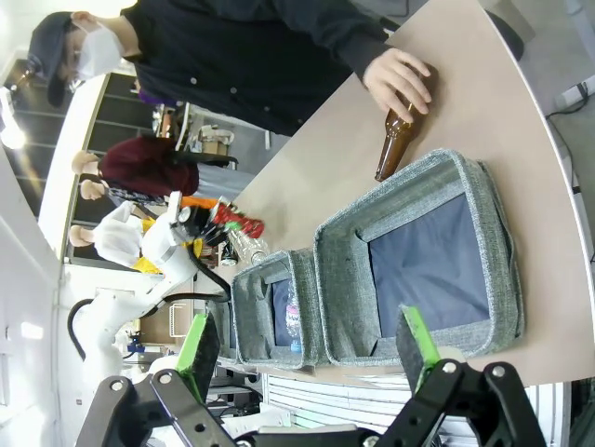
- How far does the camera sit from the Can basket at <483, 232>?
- Estimated at 29.7 cm.
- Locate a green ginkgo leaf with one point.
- I'd need a view that shows the green ginkgo leaf, and this one doesn't.
